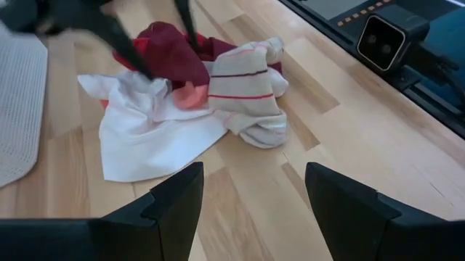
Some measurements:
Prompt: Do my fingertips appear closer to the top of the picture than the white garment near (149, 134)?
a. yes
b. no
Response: b. no

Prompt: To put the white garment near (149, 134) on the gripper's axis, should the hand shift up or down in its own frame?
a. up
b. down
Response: b. down

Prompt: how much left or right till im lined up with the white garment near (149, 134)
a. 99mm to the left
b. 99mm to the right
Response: a. 99mm to the left

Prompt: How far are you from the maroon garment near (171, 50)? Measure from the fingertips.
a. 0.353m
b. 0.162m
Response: b. 0.162m

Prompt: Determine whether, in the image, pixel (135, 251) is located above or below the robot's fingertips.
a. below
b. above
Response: a. below

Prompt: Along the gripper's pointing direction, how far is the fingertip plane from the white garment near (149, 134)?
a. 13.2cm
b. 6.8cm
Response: a. 13.2cm

